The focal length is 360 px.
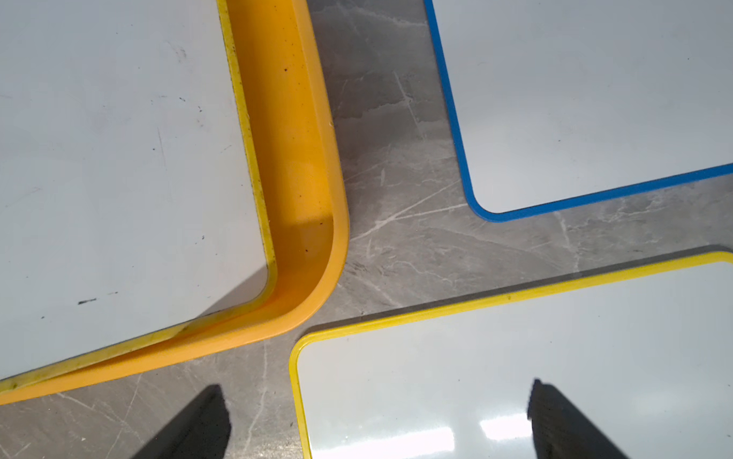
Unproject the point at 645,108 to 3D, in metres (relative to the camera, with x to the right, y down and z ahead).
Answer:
(0.183, -0.074, 0.224)

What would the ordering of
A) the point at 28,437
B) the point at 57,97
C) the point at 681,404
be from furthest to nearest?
the point at 28,437, the point at 681,404, the point at 57,97

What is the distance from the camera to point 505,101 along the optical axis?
23.8 cm

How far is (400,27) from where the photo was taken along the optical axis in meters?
0.251

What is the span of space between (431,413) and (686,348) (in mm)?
164

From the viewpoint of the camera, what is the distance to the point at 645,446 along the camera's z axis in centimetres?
22.7

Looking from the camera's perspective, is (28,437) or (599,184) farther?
(28,437)

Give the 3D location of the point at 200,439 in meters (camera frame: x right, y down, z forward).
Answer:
(-0.038, 0.044, 0.087)

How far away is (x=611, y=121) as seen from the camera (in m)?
0.228

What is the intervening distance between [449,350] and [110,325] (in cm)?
19.1

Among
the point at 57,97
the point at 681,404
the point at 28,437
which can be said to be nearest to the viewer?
the point at 57,97

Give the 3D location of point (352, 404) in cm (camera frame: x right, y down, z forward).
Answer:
(-0.9, 11.1, 25.9)

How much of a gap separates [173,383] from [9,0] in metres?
0.236

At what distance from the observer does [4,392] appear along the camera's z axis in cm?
15.8

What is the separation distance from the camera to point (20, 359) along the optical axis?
0.160 metres

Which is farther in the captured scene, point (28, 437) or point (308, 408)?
point (28, 437)

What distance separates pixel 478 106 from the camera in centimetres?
24.1

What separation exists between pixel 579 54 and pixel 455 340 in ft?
0.648

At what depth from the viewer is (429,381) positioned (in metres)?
0.249

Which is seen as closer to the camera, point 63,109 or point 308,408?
point 63,109

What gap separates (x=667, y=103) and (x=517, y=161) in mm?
101

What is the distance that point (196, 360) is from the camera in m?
0.279

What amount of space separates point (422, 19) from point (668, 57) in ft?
0.539
